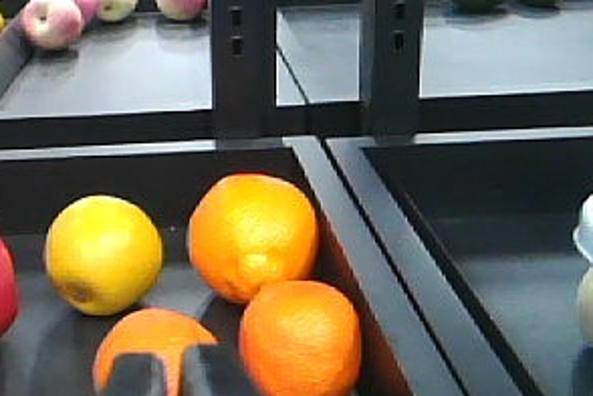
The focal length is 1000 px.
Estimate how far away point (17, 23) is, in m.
1.389
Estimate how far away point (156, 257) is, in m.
0.700
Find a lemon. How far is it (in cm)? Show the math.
Position in the image: (103, 249)
Endpoints: (61, 295), (143, 212)
Size in the image = √((143 − 61)² + (295 − 212)²) = 117 px
True size ≈ 8.1 cm
Distance = focal length × true size / size in the image = 1000 × 8.1 / 117 = 69.2 cm
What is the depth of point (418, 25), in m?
0.819
